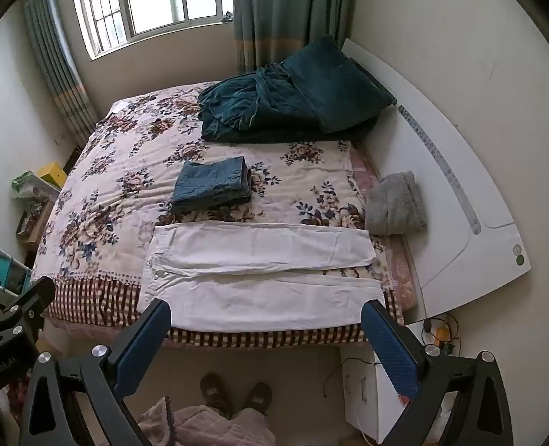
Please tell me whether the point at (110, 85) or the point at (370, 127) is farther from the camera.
Of the pair the point at (110, 85) and the point at (370, 127), the one farther out is the point at (110, 85).
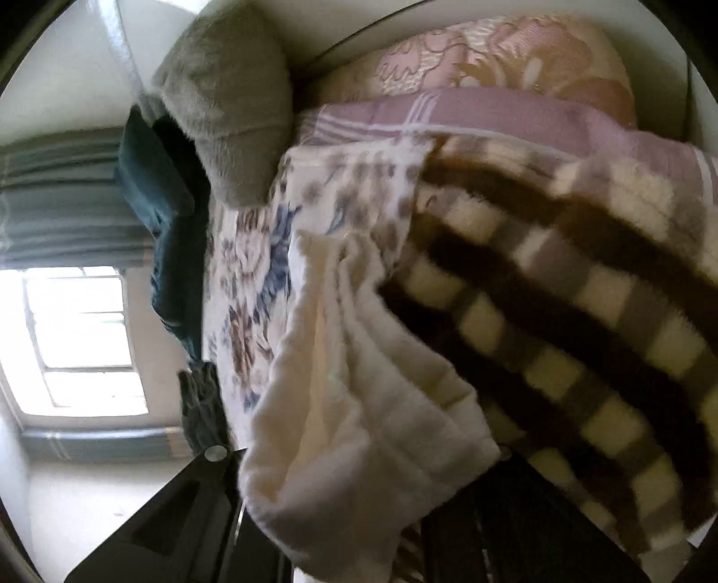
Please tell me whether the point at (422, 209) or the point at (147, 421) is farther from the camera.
Of the pair the point at (422, 209) and the point at (147, 421), the one farther out is the point at (147, 421).
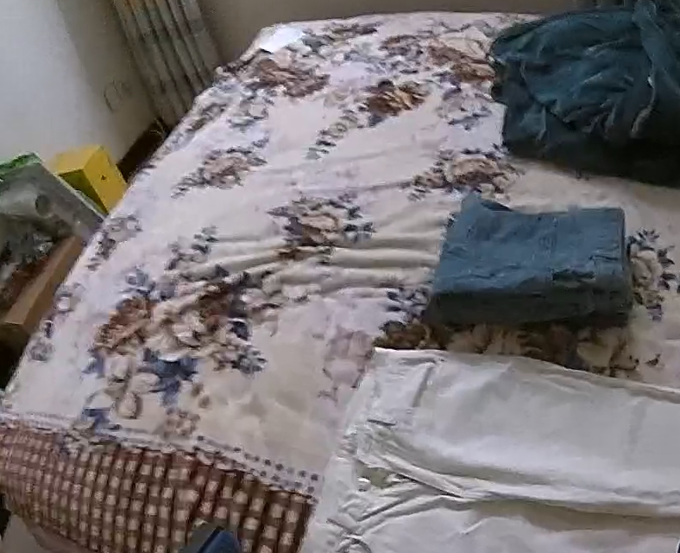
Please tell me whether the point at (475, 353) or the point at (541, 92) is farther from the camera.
Of the pair the point at (475, 353) and the point at (541, 92), the one farther out is the point at (541, 92).
